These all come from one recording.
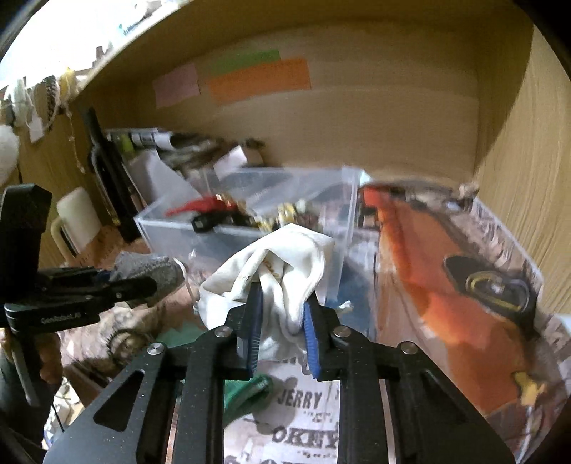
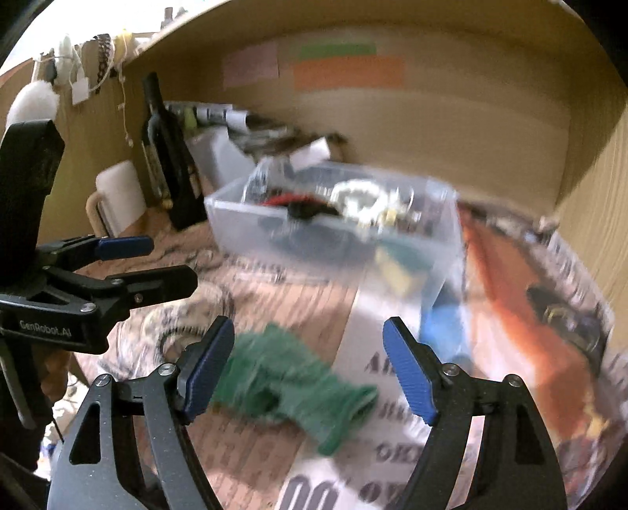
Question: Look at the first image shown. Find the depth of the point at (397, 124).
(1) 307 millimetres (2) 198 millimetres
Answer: 1

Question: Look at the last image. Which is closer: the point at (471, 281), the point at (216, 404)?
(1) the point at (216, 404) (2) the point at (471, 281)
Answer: 1

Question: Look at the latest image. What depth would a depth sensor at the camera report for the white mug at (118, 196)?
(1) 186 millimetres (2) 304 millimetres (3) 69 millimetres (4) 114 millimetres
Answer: 2

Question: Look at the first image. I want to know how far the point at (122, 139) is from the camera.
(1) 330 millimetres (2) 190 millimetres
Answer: 1

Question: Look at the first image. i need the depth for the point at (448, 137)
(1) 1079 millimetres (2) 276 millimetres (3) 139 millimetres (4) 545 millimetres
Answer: 2

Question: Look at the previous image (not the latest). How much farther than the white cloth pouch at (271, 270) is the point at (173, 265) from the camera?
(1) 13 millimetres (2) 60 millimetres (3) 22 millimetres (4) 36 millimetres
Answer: 2

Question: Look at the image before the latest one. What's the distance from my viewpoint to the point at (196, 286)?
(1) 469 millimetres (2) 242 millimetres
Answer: 2

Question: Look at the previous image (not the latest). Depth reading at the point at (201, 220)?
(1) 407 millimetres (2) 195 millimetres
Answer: 2

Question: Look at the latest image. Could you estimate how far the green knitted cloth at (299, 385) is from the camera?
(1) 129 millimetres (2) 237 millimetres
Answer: 1

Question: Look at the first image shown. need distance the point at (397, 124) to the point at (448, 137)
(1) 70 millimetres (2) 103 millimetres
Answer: 2

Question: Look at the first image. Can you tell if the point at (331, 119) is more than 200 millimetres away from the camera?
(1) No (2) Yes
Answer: 2

